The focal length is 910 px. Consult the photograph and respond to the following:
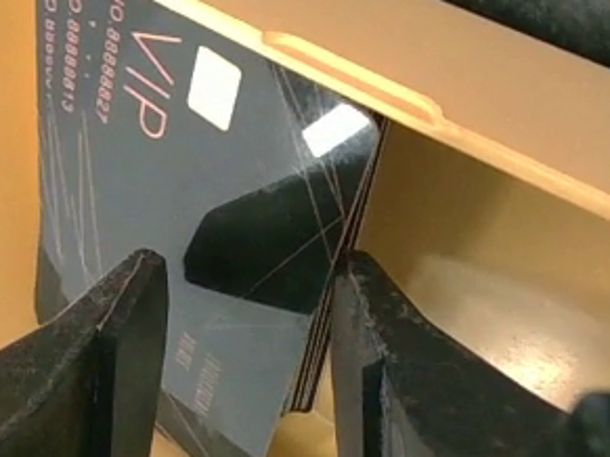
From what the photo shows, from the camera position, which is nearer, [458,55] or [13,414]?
[13,414]

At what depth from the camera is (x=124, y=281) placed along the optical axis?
0.420 ft

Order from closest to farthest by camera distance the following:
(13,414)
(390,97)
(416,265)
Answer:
(13,414), (390,97), (416,265)

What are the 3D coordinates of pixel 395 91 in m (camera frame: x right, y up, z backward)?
(0.010, 0.016, -0.103)

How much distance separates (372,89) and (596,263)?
0.182 feet

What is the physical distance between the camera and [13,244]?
0.19 metres

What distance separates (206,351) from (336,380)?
0.03 meters

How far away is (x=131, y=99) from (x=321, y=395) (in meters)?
0.08

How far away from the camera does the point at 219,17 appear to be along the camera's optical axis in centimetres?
11.2

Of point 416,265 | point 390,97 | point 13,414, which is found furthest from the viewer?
point 416,265

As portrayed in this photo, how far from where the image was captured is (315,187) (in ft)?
0.45

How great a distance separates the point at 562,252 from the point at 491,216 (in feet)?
0.04

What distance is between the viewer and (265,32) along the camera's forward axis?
4.30 inches

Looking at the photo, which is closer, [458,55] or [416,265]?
[458,55]

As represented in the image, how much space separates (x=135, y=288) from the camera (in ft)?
0.41

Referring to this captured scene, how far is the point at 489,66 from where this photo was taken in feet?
0.37

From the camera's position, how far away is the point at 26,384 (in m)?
0.09

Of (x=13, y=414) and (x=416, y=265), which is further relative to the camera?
(x=416, y=265)

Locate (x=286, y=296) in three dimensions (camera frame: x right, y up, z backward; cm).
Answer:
(-0.3, -1.1, -14.9)

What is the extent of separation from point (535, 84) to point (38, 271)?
117 mm

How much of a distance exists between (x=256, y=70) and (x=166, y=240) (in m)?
0.04

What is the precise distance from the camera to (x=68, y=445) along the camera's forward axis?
8.6cm

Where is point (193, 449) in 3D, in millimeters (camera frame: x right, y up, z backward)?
(-21, -42, -175)
